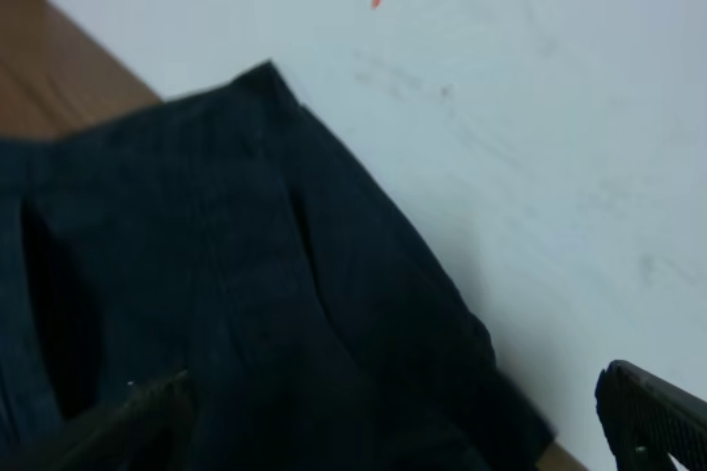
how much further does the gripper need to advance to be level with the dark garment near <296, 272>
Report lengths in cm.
11.5 cm
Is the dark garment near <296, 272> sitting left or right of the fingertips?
left
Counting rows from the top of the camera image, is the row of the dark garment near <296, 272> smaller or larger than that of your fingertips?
smaller
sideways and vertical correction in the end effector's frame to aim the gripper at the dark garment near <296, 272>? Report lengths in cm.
5.2 cm to the left, 4.0 cm down
